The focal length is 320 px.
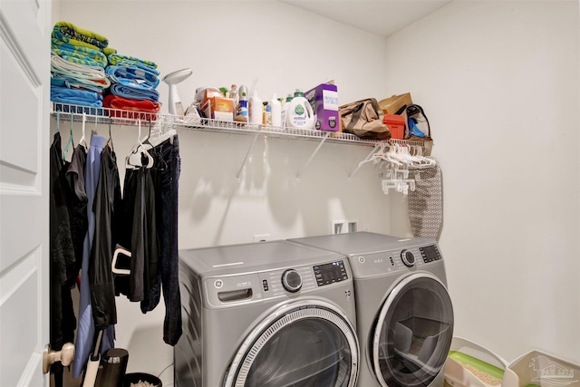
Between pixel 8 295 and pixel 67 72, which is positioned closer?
pixel 8 295

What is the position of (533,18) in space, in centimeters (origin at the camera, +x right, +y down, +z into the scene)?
(143, -102, 186)

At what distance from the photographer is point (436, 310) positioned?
1.68 metres

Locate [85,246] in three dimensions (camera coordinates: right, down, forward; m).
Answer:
(-0.74, 0.19, 1.15)

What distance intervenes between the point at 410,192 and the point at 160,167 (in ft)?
6.28

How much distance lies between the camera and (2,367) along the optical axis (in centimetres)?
42

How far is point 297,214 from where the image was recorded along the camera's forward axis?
7.45ft

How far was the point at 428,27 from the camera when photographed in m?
2.44

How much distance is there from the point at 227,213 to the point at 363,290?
967 mm

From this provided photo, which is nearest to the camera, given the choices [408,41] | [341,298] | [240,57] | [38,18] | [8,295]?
[8,295]

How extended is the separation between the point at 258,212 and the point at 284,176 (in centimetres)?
31

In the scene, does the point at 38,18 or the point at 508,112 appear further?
the point at 508,112

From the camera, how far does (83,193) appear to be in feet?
3.66

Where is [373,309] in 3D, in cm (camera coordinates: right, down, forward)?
(38, 53, 145)

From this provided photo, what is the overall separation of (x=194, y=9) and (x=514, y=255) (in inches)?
96.3

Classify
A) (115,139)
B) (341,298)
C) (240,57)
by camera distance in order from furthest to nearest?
1. (240,57)
2. (115,139)
3. (341,298)

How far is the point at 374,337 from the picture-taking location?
56.2 inches

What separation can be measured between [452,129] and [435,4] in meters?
0.92

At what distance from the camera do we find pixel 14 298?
0.49 metres

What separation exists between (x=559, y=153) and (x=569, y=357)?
111cm

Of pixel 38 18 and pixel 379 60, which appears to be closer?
pixel 38 18

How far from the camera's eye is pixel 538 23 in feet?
6.03

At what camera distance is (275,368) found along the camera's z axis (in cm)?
128
